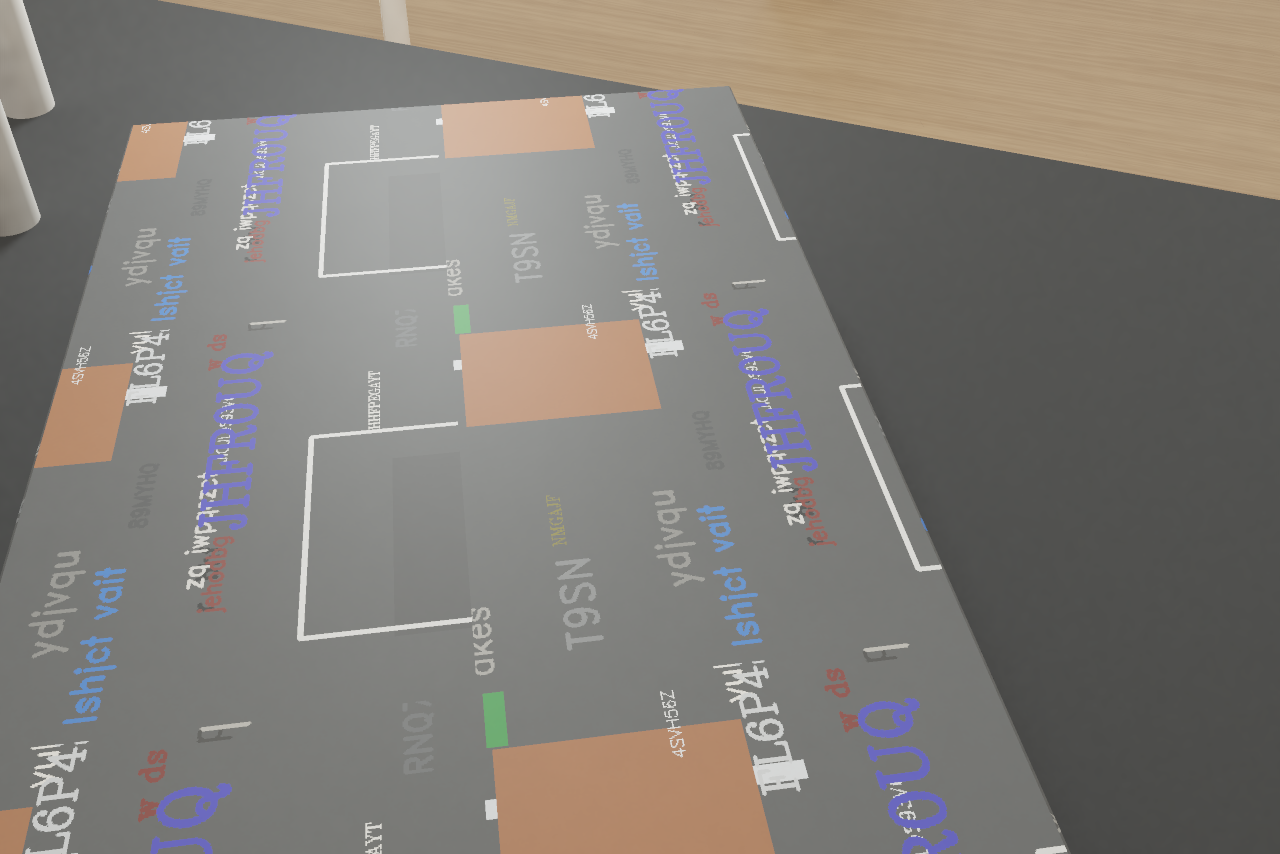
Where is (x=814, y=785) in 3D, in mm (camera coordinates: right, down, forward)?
(30, 61, 222)

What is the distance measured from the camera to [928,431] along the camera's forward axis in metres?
0.374

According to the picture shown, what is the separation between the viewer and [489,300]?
1.076 feet

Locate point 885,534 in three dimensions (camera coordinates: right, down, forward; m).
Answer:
(0.050, 0.022, 0.267)

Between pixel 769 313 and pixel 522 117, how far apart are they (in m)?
0.122

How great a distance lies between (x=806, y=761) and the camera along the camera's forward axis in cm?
22.5

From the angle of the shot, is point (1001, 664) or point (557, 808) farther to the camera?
point (1001, 664)

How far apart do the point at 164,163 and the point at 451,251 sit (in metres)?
0.099

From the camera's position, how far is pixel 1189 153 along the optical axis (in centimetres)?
174.9

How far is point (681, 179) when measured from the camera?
37.3 centimetres

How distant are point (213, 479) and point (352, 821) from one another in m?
0.093

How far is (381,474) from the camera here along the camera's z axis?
0.279m

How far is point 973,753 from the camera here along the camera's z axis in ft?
0.744

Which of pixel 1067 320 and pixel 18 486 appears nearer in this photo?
pixel 18 486

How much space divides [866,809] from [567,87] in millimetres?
382

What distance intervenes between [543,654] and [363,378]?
0.308ft

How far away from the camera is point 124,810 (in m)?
0.217

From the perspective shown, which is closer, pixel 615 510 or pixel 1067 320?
pixel 615 510

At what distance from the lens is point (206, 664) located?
0.241m

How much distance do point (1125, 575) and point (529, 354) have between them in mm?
162

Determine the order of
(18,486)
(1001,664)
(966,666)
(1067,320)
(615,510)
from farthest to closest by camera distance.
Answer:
1. (1067,320)
2. (18,486)
3. (1001,664)
4. (615,510)
5. (966,666)

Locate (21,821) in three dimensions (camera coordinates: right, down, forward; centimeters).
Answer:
(-10.3, 6.5, 21.6)

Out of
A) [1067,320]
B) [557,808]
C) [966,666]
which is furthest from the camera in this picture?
[1067,320]
